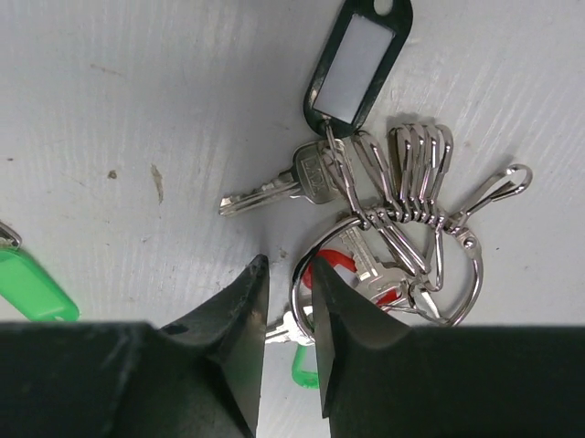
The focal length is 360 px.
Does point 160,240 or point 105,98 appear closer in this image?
point 105,98

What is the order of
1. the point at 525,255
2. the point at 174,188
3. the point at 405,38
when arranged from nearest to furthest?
the point at 405,38 < the point at 174,188 < the point at 525,255

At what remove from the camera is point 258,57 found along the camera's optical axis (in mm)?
112

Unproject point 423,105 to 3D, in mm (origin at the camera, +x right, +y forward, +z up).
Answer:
(45, 121, 40)

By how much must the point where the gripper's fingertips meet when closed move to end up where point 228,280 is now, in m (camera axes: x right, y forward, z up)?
(-0.027, 0.007, -0.008)

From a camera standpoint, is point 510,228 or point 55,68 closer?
point 55,68

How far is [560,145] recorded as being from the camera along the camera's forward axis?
13.0cm

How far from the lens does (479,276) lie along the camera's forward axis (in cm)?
15.8

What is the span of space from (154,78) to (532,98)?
0.418ft

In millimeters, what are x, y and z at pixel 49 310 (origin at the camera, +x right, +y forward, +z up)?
(-110, 158, -40)

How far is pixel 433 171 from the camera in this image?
0.444 ft

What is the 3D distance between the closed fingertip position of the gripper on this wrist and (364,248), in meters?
0.031

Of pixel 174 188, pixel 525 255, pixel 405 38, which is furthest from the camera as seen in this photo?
pixel 525 255

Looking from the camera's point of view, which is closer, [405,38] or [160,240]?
[405,38]

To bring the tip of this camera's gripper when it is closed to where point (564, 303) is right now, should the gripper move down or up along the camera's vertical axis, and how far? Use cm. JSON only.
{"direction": "down", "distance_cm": 2.2}

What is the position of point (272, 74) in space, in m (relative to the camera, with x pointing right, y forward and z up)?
(-0.007, 0.115, 0.048)

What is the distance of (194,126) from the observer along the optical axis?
12.3cm

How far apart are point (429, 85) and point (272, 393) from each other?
17.3 cm

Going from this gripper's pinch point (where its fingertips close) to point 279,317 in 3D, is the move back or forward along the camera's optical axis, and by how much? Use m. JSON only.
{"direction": "forward", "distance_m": 0.020}

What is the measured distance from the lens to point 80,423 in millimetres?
29

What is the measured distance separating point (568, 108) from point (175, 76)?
0.134m

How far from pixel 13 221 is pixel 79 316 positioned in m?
0.052

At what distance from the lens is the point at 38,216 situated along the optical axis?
13.8 centimetres

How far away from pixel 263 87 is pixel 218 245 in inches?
2.60

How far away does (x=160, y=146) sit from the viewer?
126 millimetres

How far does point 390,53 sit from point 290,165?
50 millimetres

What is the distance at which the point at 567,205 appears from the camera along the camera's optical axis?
0.143 meters
